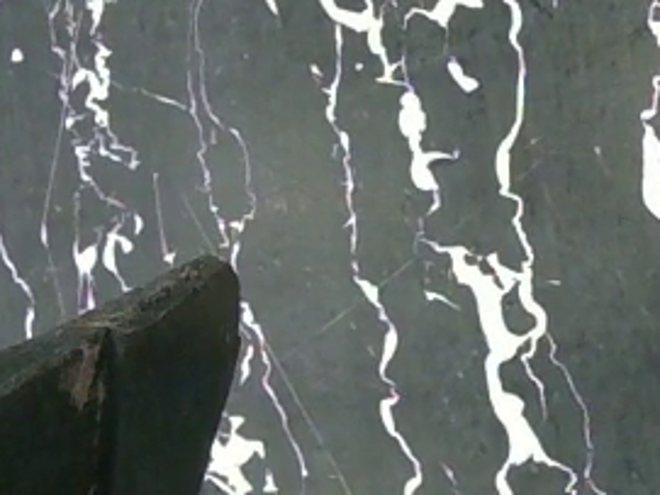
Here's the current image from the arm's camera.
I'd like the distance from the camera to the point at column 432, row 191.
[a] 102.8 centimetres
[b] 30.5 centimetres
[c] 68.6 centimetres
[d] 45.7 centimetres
[b]
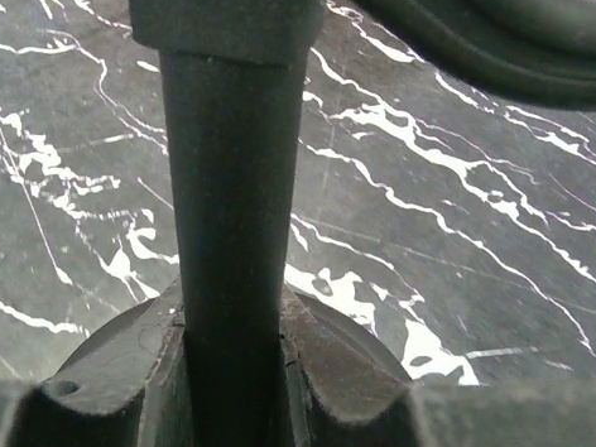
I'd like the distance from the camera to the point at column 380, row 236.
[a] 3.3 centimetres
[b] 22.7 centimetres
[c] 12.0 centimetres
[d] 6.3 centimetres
[b]
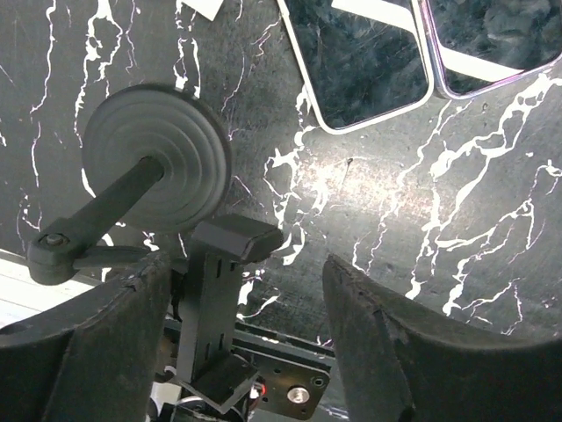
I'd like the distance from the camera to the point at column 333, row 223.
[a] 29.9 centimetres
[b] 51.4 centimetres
[a]
